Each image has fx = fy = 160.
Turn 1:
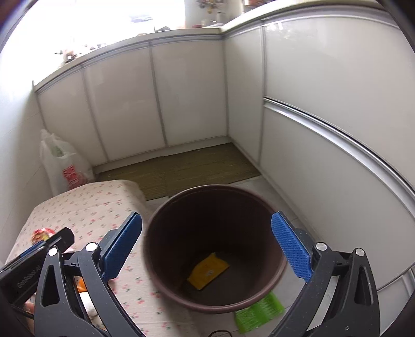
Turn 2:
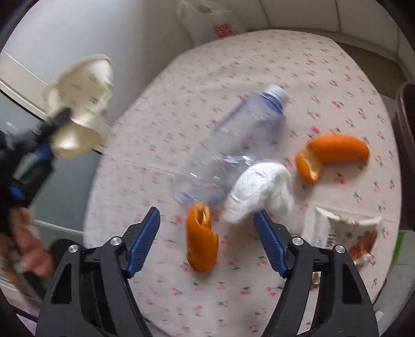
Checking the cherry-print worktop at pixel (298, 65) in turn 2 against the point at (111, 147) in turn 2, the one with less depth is the cherry-print worktop at pixel (298, 65) in turn 2.
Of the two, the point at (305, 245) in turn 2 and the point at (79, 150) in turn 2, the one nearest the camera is the point at (305, 245) in turn 2.
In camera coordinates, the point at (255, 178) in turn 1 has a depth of 784 millimetres.
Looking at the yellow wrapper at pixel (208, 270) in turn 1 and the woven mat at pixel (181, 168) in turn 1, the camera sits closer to the yellow wrapper.
